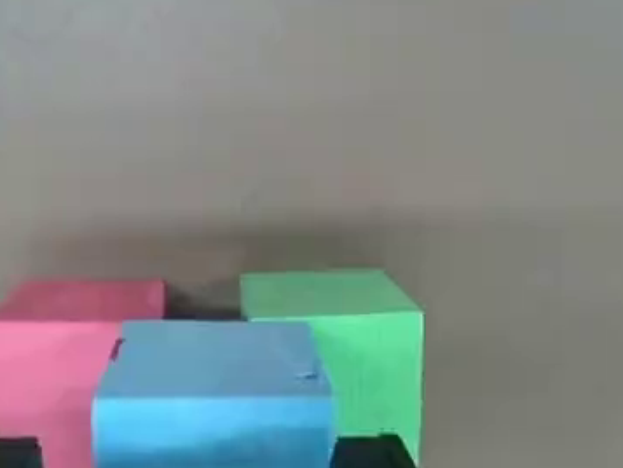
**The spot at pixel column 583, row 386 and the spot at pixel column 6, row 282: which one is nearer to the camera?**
The spot at pixel column 6, row 282

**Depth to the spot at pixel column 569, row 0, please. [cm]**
28.5 centimeters

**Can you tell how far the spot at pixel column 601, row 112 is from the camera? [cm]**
29.7 centimeters

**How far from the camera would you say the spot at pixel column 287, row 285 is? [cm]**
26.5 centimeters

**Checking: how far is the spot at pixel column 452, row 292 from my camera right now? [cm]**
30.1 centimeters

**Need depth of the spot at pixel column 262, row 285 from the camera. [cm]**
26.6 centimeters

